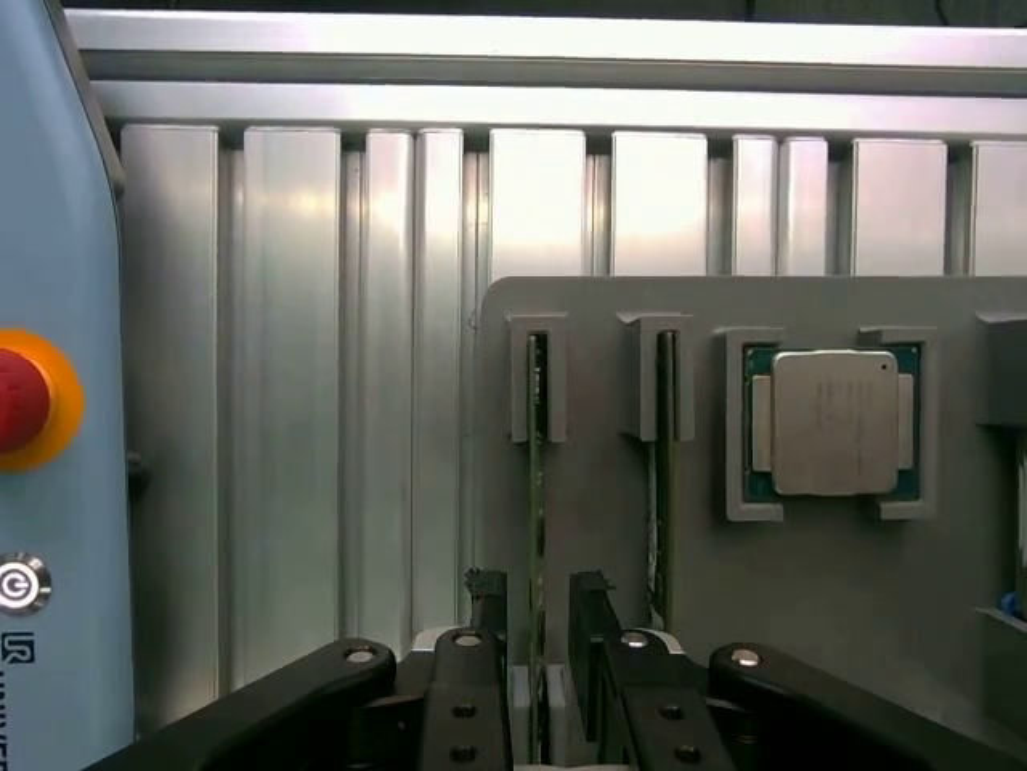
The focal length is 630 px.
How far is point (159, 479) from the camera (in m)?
0.205
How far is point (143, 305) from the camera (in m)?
0.204
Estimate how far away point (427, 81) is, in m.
0.209
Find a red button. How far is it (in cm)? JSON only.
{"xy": [26, 402], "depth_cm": 15.3}
